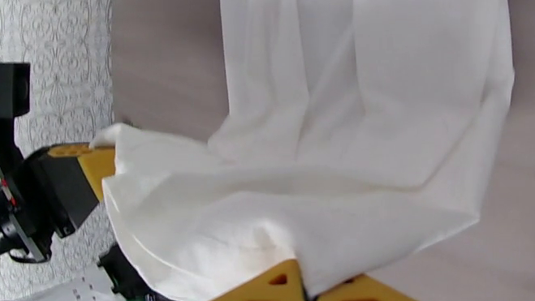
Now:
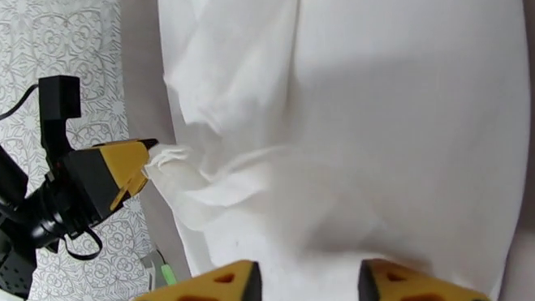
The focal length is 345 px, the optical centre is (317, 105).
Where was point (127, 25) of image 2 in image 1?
out of view
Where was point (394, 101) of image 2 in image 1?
out of view
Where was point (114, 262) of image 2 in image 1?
hidden
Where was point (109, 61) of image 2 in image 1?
out of view
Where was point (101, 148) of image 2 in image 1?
moved
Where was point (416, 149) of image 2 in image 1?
out of view
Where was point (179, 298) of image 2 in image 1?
on the gripper
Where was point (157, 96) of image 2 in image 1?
out of view
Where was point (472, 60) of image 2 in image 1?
out of view
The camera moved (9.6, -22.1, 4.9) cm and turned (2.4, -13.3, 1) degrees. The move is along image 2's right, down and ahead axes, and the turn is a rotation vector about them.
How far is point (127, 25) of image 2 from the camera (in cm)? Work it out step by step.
In image 1: out of view, so can't triangulate
Estimated depth ~ 47.2 cm
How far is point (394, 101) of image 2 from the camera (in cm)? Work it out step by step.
In image 1: out of view, so can't triangulate
Estimated depth ~ 11.8 cm
